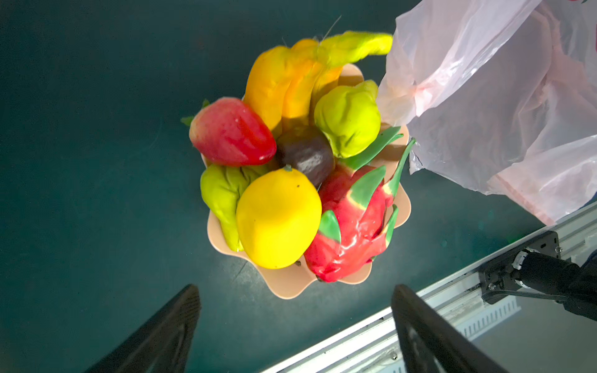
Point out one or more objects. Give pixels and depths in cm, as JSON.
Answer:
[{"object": "smooth yellow lemon", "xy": [277, 219], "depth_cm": 15.3}]

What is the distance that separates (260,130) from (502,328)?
570mm

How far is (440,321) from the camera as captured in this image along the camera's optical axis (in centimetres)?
7.1

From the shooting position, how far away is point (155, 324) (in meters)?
0.070

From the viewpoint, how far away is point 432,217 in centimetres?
35.3

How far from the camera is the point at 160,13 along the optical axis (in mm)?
246

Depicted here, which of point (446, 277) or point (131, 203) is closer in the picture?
point (131, 203)

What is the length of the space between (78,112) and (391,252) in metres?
0.449

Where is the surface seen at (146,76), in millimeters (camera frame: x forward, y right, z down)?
(246, -176, -117)

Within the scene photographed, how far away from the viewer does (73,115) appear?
0.231 m

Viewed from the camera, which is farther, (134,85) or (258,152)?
(134,85)

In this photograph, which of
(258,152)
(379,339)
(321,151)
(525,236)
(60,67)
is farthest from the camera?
(525,236)

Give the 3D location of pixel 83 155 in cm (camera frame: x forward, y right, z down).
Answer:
(23.5, -24.1, -2.8)

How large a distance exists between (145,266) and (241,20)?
0.313 m

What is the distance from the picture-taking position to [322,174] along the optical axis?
0.664 feet

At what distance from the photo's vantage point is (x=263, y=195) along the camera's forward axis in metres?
0.155

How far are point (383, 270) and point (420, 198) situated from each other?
0.126m

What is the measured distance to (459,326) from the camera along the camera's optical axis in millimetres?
375
